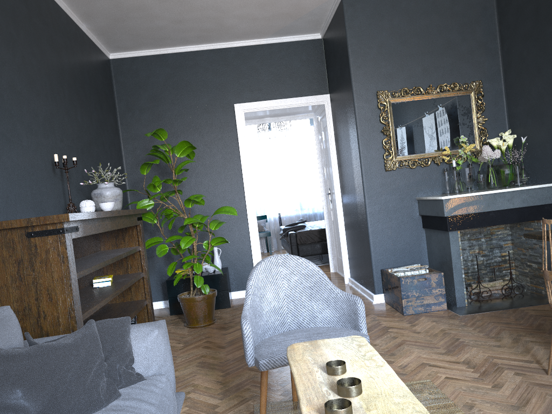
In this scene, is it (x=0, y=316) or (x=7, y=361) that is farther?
(x=0, y=316)

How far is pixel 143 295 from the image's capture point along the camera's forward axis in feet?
13.9

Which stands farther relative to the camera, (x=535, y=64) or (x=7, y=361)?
(x=535, y=64)

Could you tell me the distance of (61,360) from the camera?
1.71m

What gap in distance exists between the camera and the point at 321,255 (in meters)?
7.87

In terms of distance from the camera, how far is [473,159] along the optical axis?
4563 mm

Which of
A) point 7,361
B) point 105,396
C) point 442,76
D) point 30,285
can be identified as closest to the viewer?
point 7,361

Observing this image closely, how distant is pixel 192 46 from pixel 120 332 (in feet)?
14.0

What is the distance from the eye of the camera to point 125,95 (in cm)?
555

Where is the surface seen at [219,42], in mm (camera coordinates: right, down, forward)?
(-654, -2002, 5552)

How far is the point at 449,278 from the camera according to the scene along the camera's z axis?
13.9 ft

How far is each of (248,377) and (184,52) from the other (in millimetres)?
3965

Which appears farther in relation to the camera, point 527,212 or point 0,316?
point 527,212

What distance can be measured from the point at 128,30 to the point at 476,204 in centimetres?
376

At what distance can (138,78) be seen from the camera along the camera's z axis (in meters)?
5.56

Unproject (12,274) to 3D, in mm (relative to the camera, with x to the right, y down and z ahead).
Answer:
(-1330, 300, 2409)

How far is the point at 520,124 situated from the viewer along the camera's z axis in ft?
14.7

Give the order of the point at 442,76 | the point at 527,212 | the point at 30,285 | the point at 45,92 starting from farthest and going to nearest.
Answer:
the point at 442,76 > the point at 527,212 > the point at 45,92 > the point at 30,285

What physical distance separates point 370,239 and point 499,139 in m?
1.61

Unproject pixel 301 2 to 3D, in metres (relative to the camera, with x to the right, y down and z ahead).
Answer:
(0.25, -2.08, 4.70)

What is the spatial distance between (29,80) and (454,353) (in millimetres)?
3349

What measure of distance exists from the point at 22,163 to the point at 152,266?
2.79 metres

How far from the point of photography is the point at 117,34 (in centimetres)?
494
